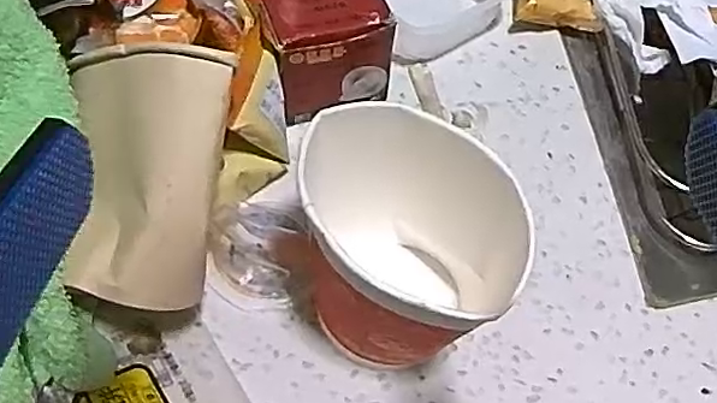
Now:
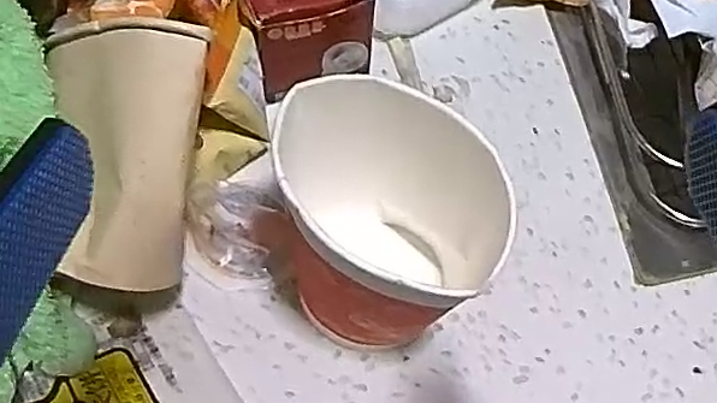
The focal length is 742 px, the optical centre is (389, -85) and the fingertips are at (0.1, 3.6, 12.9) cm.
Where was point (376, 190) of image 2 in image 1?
[394, 213]
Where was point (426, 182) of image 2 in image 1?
[444, 205]
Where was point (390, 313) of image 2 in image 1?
[409, 334]
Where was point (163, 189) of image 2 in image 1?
[188, 211]
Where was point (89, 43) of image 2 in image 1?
[115, 66]
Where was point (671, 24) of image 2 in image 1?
[684, 51]
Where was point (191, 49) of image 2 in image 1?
[217, 75]
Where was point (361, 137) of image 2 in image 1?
[380, 161]
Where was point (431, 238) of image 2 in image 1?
[448, 261]
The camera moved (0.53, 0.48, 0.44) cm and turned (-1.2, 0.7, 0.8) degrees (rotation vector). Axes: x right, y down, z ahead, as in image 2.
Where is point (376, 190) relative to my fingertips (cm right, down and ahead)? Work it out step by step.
Same point in image 1: (394, 213)
Lens distortion: too large to triangulate
Depth by eye ≈ 24.9 cm
Right of the camera ≈ -0.5 cm
Down from the camera ≈ 9.7 cm
Offset = (right, down, depth) − fingertips = (-0.5, 9.7, 24.9) − (0.1, 3.6, 12.9) = (-0.6, 6.1, 12.0) cm
Between the fingers? no
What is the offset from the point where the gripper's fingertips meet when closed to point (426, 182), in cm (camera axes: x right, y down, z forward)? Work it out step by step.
Same point in image 1: (444, 205)
Lens distortion: too large to triangulate
Depth by eye ≈ 23.7 cm
Right of the camera ≈ 1.2 cm
Down from the camera ≈ 8.9 cm
Offset = (right, down, depth) − fingertips = (1.2, 8.9, 23.7) − (0.1, 3.6, 12.9) = (1.1, 5.3, 10.8) cm
Between the fingers? no
